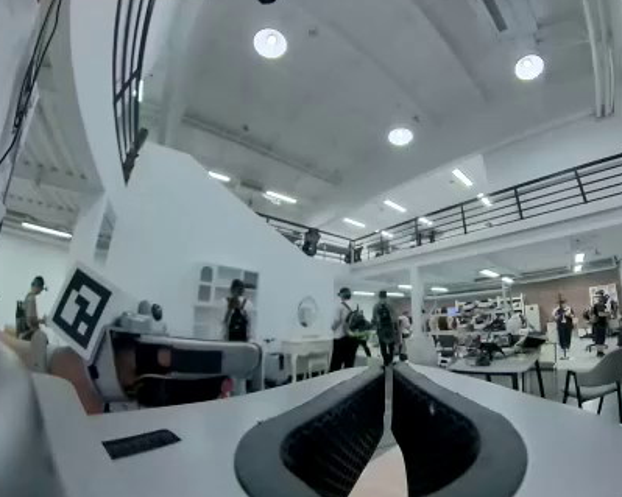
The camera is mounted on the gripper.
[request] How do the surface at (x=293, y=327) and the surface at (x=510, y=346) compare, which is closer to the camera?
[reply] the surface at (x=510, y=346)
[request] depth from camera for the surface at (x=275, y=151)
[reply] 6.91 m
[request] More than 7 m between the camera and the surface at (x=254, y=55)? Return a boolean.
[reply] false
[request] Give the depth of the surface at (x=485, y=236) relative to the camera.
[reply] 3.59 m
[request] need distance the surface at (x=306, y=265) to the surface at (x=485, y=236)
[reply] 3.59 m
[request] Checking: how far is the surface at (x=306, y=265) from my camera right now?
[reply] 4.78 m
